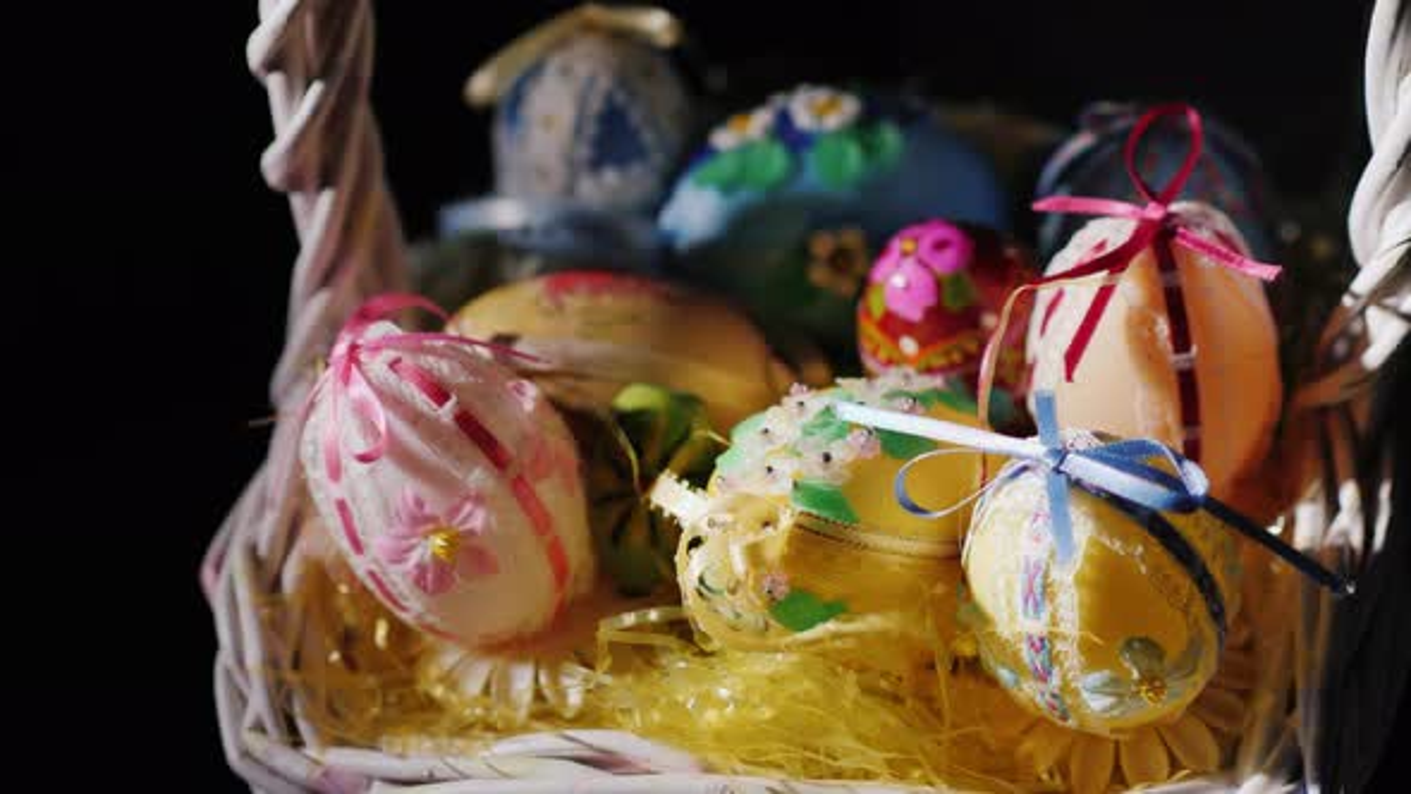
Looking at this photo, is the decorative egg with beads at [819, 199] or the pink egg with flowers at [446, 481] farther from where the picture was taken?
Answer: decorative egg with beads
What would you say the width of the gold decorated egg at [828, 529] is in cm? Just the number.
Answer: 5.8
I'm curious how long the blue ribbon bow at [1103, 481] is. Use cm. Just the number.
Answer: 10.1
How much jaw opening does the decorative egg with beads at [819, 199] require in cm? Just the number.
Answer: 6.5
